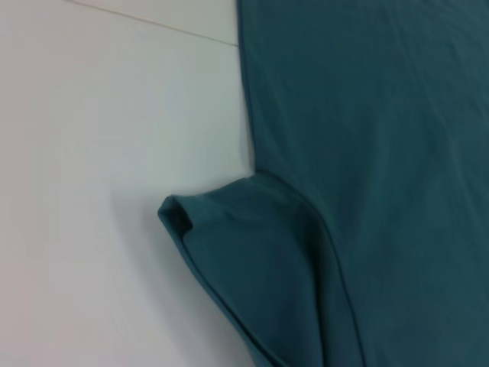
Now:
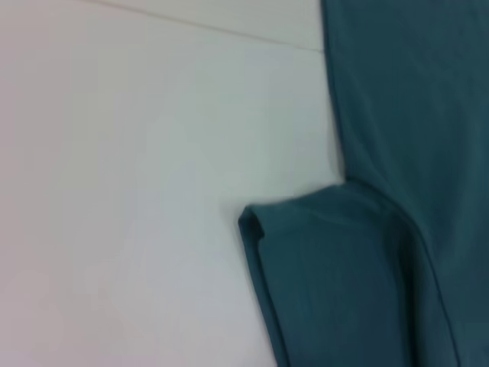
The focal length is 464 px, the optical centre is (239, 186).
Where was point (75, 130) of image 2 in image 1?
out of view
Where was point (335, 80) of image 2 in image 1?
[249, 75]
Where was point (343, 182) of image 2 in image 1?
[252, 174]
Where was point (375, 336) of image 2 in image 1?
[280, 326]
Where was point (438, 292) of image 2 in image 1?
[342, 281]
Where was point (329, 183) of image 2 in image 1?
[240, 176]
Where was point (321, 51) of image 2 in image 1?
[235, 45]
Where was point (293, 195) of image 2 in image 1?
[202, 187]
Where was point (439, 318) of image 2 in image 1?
[343, 306]
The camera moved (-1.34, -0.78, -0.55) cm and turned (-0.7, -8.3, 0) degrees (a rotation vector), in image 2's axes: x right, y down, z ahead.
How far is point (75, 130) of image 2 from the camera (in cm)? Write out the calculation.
In image 1: out of view, so can't triangulate
Depth by eye ≈ 23.9 cm
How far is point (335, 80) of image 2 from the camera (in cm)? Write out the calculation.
In image 1: (249, 75)
Lens distortion: small
Without the rotation = (249, 75) rotated by (0.7, 8.3, 0) degrees = (317, 67)
Parallax in x = 317 - 335 = -18 px
Pixels from centre = 317 - 239 = 78 px
Depth = (focal length · move right - pixels from centre · move ahead) / parallax = (464 · (-1.34) - 78 · (-0.55)) / (-18) = (-621.76 - (-42.9)) / (-18) = -578.86 / (-18) = 32.2 cm
